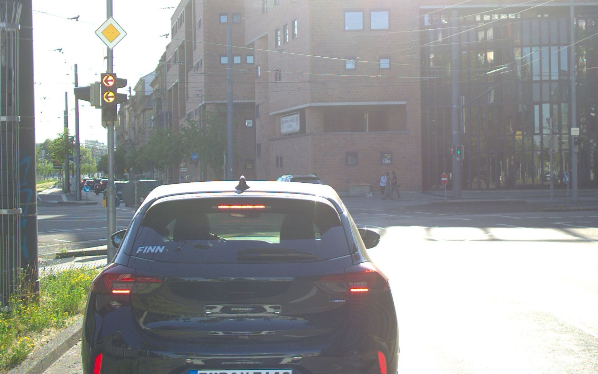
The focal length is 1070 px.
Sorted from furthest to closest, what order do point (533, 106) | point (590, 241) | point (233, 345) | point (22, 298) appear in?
point (533, 106) → point (590, 241) → point (22, 298) → point (233, 345)

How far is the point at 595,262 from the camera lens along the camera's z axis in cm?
1828

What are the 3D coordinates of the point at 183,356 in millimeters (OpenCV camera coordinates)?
(-557, 846, 5247)

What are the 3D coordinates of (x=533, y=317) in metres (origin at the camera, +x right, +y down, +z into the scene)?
(2.49, 1.41, 11.27)

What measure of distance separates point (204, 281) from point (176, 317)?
0.80 feet

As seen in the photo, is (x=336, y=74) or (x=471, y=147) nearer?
(x=471, y=147)

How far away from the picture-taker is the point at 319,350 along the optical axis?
5.25 metres

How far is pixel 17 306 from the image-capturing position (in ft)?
34.5

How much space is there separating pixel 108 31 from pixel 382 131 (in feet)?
188

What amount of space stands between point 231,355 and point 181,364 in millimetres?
274

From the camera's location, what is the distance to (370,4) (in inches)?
2934

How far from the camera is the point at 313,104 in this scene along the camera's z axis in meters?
76.2

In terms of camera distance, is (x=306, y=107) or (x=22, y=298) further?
(x=306, y=107)

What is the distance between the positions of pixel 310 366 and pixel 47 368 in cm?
325

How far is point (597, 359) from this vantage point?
884 cm

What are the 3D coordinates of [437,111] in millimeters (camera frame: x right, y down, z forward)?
(9830, -5013, 74795)

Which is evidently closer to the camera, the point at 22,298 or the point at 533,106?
the point at 22,298

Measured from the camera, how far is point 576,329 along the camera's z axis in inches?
414

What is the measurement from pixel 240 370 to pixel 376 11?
70.7 m

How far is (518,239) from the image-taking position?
2443cm

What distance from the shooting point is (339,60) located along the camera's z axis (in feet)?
245

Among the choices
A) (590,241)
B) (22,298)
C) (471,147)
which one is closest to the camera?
(22,298)

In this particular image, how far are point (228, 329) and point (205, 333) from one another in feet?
0.39
